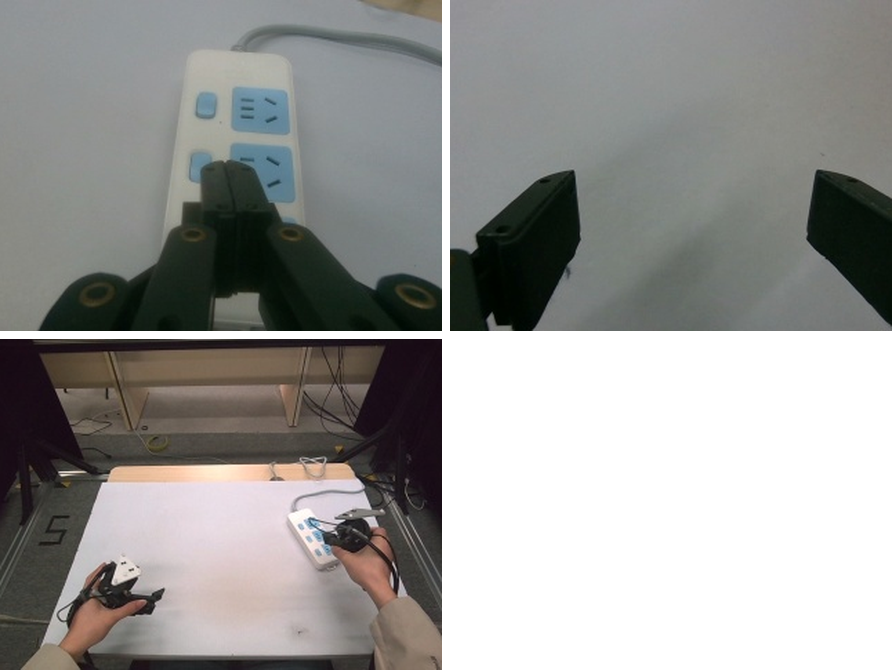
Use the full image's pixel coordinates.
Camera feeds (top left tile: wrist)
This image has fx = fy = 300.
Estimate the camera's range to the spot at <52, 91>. Approximately 216 mm
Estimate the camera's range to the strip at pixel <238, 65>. Approximately 205 mm
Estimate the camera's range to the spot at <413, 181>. Approximately 208 mm
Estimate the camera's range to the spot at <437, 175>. Approximately 211 mm
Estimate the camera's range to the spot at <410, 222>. Approximately 193 mm
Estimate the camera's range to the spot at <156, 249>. Approximately 171 mm
